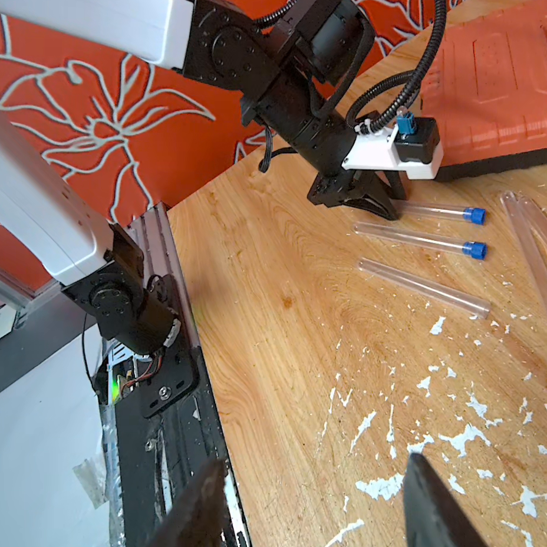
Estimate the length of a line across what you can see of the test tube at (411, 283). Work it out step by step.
Actual size ≈ 14.8 cm
Edge pixels: (357, 264), (489, 311)
Size in the image = √((489 − 357)² + (311 − 264)²) = 140 px
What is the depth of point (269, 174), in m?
0.656
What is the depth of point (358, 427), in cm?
34.5
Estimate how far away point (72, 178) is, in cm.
66.8
